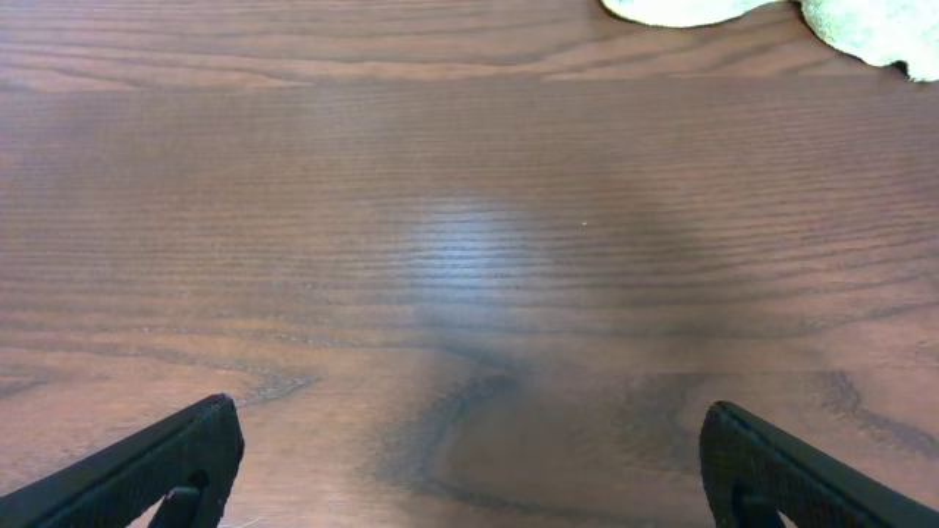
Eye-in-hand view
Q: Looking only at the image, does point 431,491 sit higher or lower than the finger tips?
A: lower
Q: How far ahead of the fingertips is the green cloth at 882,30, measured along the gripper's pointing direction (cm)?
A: 23.5 cm
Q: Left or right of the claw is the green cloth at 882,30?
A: right
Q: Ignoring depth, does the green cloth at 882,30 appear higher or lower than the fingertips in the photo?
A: higher
